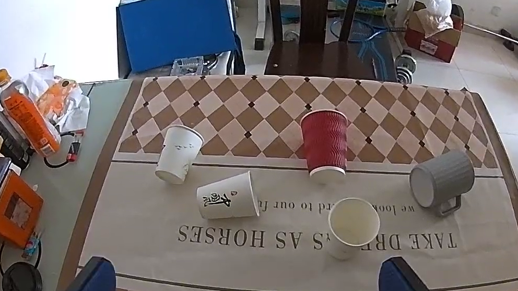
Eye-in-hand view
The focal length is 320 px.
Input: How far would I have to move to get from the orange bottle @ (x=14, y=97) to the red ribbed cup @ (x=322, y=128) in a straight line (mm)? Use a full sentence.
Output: distance from the orange bottle @ (x=14, y=97) to the red ribbed cup @ (x=322, y=128) is roughly 592 millimeters
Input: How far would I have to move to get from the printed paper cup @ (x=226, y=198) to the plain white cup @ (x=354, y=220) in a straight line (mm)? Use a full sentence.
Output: distance from the printed paper cup @ (x=226, y=198) to the plain white cup @ (x=354, y=220) is roughly 200 millimeters
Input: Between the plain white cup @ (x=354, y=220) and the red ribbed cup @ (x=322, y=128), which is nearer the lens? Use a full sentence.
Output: Between the plain white cup @ (x=354, y=220) and the red ribbed cup @ (x=322, y=128), the nearer to the camera turns out to be the plain white cup.
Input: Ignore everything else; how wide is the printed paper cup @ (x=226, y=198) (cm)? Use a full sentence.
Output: The breadth of the printed paper cup @ (x=226, y=198) is about 6.1 centimeters.
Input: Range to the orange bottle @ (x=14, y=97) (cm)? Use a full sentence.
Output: Looking through the camera, the orange bottle @ (x=14, y=97) is about 50.3 centimeters away.
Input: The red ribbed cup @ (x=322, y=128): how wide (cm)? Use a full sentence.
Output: The red ribbed cup @ (x=322, y=128) is roughly 7.5 centimeters across.
